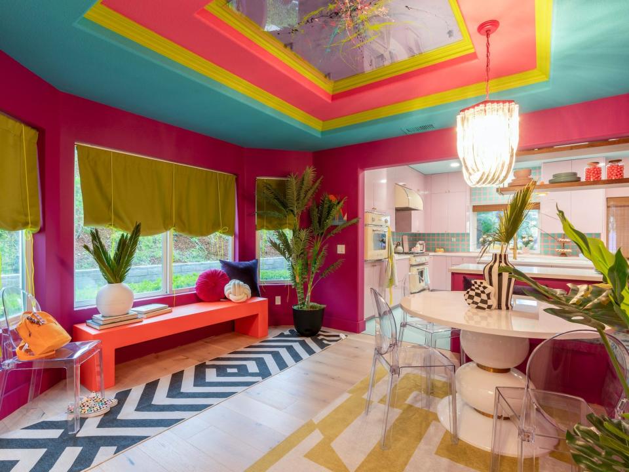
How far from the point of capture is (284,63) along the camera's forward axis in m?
2.68

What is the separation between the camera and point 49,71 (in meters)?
2.34

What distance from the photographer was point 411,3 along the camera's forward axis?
2.04 m

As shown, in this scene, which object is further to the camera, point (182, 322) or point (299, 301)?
point (299, 301)

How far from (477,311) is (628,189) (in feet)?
15.8

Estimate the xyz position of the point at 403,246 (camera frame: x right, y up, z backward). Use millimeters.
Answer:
(1821, -207, -6656)

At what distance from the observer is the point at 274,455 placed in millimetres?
1824

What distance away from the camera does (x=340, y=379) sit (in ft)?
9.12

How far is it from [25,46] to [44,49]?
99mm

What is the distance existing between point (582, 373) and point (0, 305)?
3.23m

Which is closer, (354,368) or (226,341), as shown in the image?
(354,368)

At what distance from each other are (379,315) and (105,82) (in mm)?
2650

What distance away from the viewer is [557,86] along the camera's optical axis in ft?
8.43

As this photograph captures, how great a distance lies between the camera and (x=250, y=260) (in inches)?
166

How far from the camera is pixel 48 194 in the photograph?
261cm

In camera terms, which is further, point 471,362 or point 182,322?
point 182,322

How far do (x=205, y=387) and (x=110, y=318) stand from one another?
3.18ft

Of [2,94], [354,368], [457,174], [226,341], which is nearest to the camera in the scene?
[2,94]

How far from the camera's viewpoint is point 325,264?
446 cm

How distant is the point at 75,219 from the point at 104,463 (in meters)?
2.07

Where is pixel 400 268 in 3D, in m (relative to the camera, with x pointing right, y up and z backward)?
(1.42, -0.54, -5.43)

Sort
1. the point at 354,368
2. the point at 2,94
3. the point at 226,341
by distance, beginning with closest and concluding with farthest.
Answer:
1. the point at 2,94
2. the point at 354,368
3. the point at 226,341

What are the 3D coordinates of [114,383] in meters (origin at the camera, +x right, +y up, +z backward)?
(-1.61, -1.19, -2.63)
